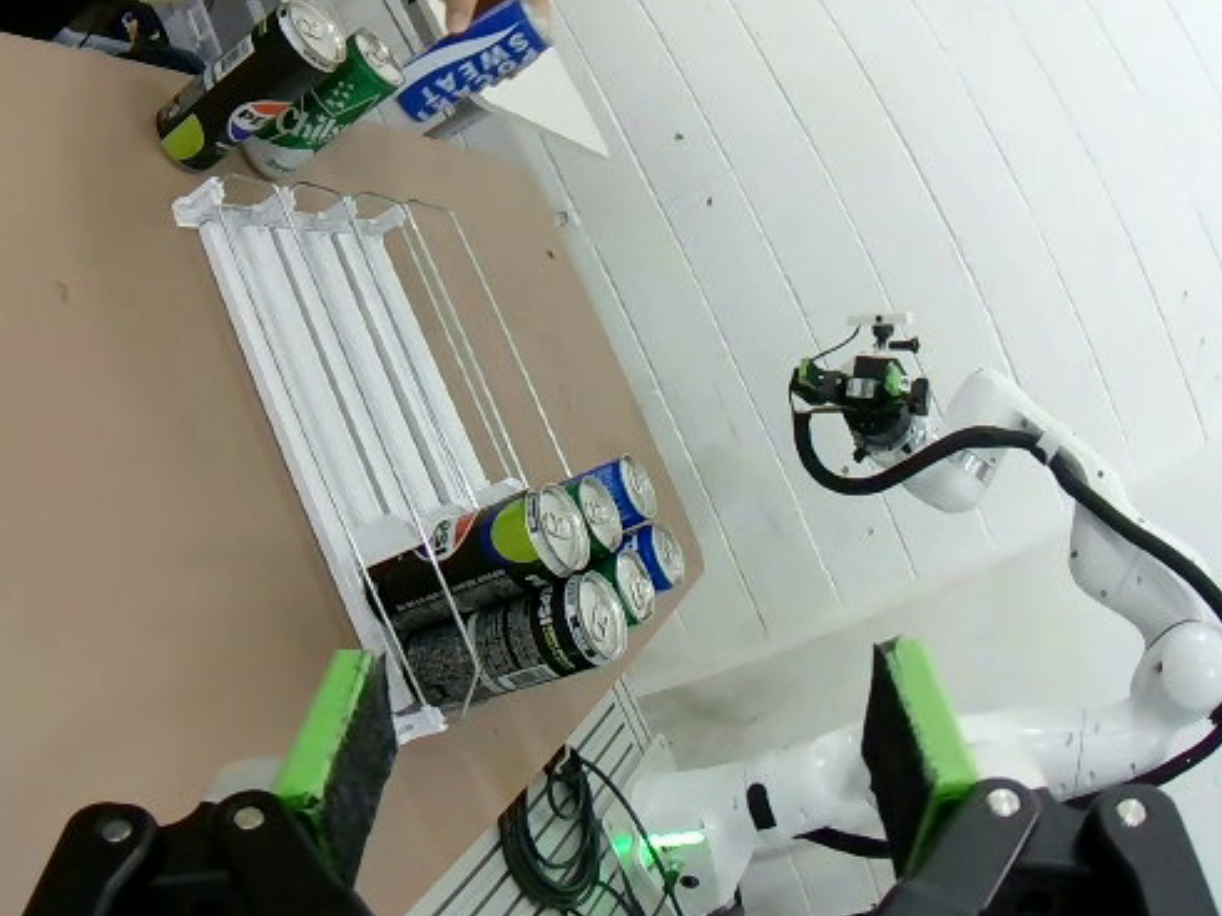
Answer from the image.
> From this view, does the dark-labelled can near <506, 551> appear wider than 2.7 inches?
No
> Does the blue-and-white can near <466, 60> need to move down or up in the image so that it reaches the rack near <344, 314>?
down
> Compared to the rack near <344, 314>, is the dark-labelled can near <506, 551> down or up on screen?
down
